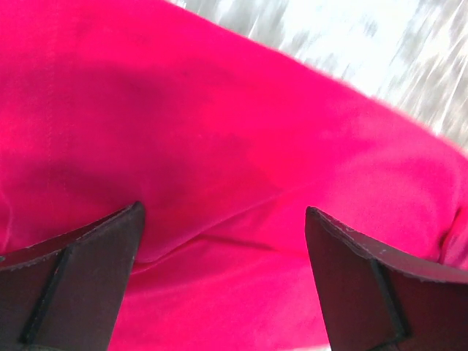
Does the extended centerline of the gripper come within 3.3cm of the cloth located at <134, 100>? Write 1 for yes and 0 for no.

0

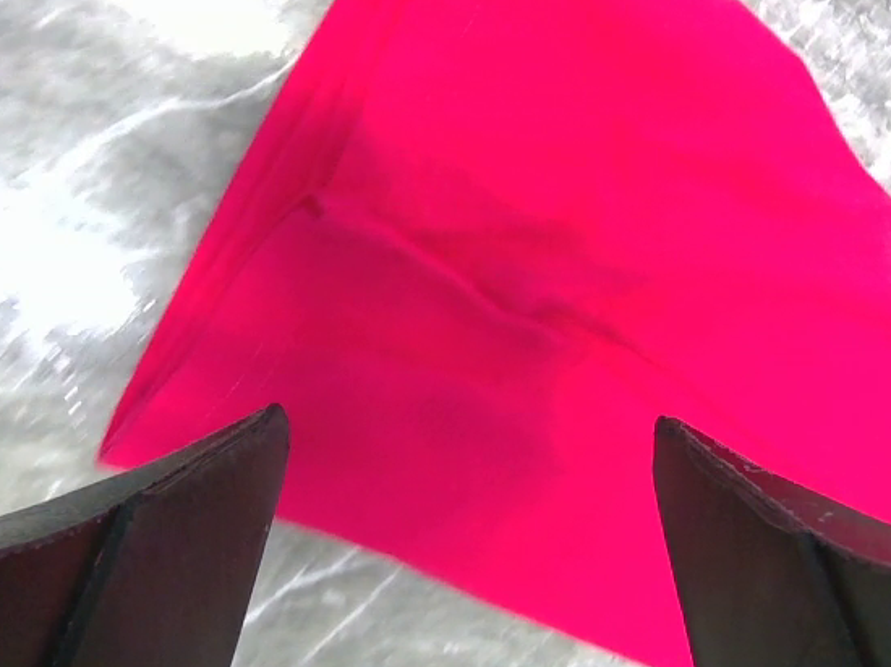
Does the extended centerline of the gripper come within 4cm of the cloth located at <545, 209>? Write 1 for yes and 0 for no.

1

